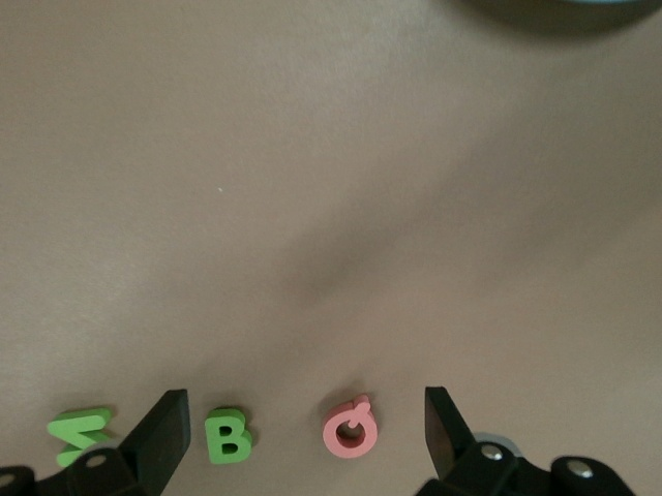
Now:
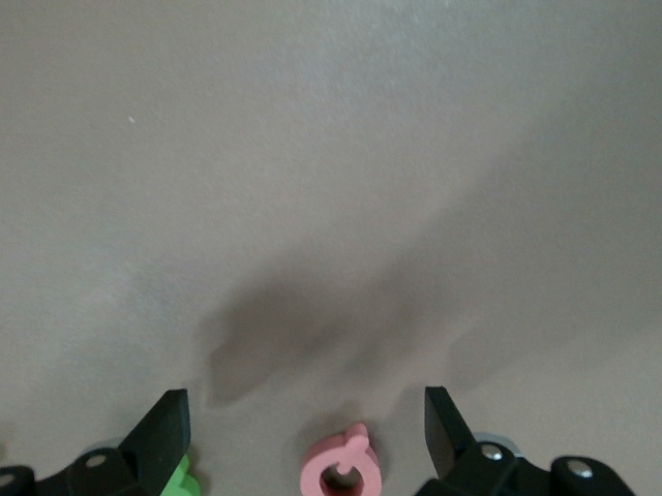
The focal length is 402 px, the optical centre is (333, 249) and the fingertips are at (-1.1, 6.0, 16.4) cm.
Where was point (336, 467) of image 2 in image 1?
[347, 423]
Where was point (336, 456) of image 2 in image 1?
[348, 416]
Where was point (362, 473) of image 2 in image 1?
[364, 427]
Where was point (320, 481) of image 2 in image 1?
[336, 432]
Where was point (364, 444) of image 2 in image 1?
[367, 408]
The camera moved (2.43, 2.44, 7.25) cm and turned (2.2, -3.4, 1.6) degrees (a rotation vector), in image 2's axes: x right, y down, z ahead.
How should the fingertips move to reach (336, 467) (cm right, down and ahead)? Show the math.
Match in image 1: (347, 423)
Lens distortion: small
Without the rotation = (347, 423) rotated by (-2.2, 3.4, -1.6) degrees = (377, 442)
Shift in x = 377 - 336 = 41 px
Pixels from centre = 377 - 333 = 44 px
Depth = (focal length * move right - pixels from centre * move ahead) / shift = (402 * 2.43 - 44 * 7.25) / 41 = (976.86 - 319) / 41 = 657.86 / 41 = 16.0 cm
Right of the camera = (x - centre x) * depth / focal length = (336 - 333) * 16.0 / 402 = 0.1 cm
Down from the camera = (y - centre y) * depth / focal length = (467 - 249) * 16.0 / 402 = 8.7 cm
From the fingertips = (right, down, depth) - fingertips = (0.1, 8.7, 16.0) - (-1.1, 6.0, 16.4) = (1.2, 2.7, -0.4) cm
Between the fingers? no
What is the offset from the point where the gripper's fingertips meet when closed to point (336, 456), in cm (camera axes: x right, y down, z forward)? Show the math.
Match in image 1: (348, 416)
Lens distortion: small
Without the rotation = (348, 416) rotated by (-2.2, 3.4, -1.6) degrees = (377, 434)
Shift in x = 377 - 336 = 41 px
Pixels from centre = 377 - 333 = 44 px
Depth = (focal length * move right - pixels from centre * move ahead) / shift = (402 * 2.43 - 44 * 7.25) / 41 = (976.86 - 319) / 41 = 657.86 / 41 = 16.0 cm
Right of the camera = (x - centre x) * depth / focal length = (336 - 333) * 16.0 / 402 = 0.1 cm
Down from the camera = (y - centre y) * depth / focal length = (456 - 249) * 16.0 / 402 = 8.2 cm
From the fingertips = (right, down, depth) - fingertips = (0.1, 8.2, 16.0) - (-1.1, 6.0, 16.4) = (1.2, 2.2, -0.4) cm
Between the fingers? no
